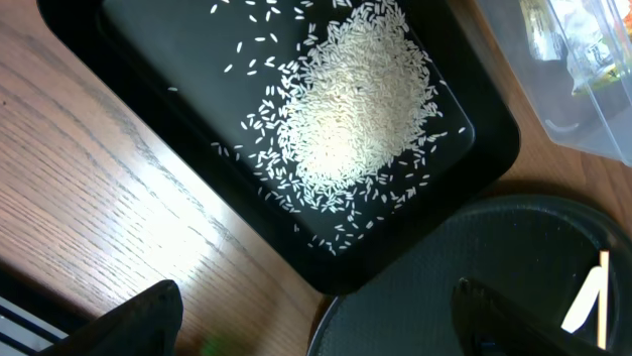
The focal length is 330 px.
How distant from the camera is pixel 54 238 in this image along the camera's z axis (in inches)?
9.79

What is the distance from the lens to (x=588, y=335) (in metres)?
0.346

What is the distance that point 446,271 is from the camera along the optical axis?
30.4 cm

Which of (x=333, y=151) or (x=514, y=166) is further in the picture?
(x=514, y=166)

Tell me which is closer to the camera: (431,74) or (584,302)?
(431,74)

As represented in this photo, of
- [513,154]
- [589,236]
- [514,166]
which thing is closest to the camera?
[513,154]

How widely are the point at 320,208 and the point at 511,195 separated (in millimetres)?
173

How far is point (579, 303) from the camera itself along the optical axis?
0.331 meters

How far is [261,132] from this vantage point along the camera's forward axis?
247 mm

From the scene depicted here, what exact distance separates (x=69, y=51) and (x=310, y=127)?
0.553 feet

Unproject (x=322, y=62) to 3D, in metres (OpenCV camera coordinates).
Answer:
(0.004, -0.084, 0.238)

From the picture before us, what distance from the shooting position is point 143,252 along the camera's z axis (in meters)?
0.262

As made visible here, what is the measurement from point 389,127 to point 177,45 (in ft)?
0.537

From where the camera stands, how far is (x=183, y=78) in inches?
8.99

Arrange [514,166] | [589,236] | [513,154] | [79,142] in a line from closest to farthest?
1. [79,142]
2. [513,154]
3. [514,166]
4. [589,236]

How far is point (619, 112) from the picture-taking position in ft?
0.694

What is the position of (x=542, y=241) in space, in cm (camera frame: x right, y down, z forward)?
(21.8, 6.1, 30.9)

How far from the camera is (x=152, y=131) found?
0.227 m

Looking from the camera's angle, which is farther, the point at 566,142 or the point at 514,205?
the point at 514,205

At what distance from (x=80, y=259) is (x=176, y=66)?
17.0cm

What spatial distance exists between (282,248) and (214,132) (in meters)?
0.104

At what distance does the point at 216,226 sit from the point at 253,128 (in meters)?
0.085

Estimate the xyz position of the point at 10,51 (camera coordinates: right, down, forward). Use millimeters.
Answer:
(-196, -81, 211)
